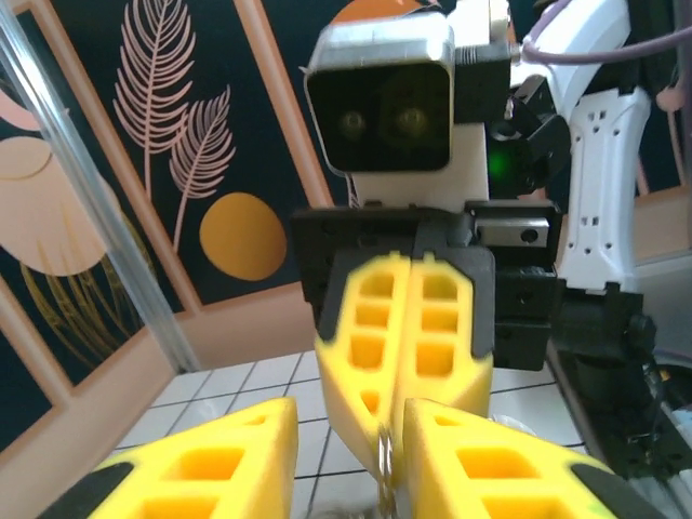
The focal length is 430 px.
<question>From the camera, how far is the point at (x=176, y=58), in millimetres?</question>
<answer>~722 mm.</answer>
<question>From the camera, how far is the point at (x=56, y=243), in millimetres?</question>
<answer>~751 mm.</answer>
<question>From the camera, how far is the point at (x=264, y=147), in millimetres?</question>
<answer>~760 mm.</answer>
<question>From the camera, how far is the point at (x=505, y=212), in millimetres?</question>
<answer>~162 mm.</answer>
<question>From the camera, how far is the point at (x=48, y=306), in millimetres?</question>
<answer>~708 mm.</answer>
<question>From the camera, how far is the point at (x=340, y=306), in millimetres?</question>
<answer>~133 mm.</answer>
